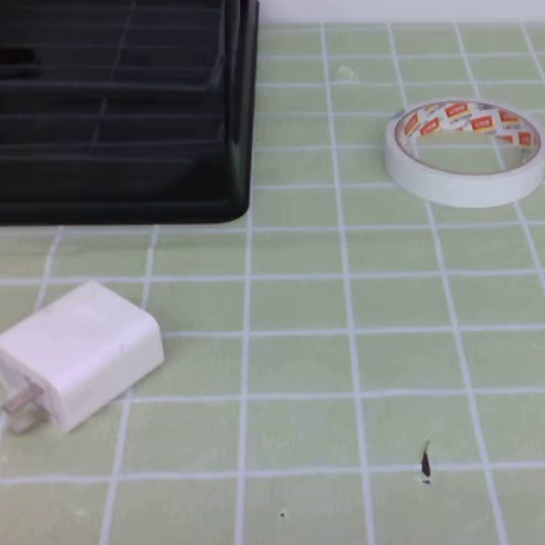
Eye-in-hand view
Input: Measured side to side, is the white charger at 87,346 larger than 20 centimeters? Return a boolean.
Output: false
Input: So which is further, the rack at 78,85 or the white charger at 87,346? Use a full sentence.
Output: In this photo, of the rack at 78,85 and the white charger at 87,346, the more distant one is the rack.
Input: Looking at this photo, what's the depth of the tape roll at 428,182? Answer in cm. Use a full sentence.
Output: The z-distance from the camera to the tape roll at 428,182 is 50.0 centimeters.
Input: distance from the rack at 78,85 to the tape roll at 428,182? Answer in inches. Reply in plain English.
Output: Straight-line distance, the rack at 78,85 to the tape roll at 428,182: 7.4 inches.
